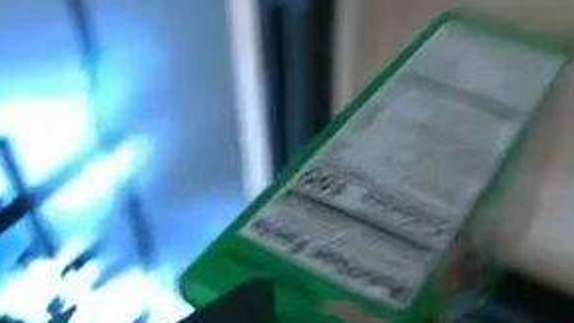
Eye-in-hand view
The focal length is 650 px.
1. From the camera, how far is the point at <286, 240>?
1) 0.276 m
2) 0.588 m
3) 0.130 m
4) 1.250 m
3) 0.130 m
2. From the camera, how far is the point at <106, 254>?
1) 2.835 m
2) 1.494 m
1) 2.835 m
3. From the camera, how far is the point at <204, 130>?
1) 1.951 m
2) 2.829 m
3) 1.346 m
1) 1.951 m
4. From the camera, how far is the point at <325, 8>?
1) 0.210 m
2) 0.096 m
1) 0.210 m
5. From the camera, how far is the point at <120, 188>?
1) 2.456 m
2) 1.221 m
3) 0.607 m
1) 2.456 m
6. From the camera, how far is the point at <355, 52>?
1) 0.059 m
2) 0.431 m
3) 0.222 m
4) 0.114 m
3) 0.222 m
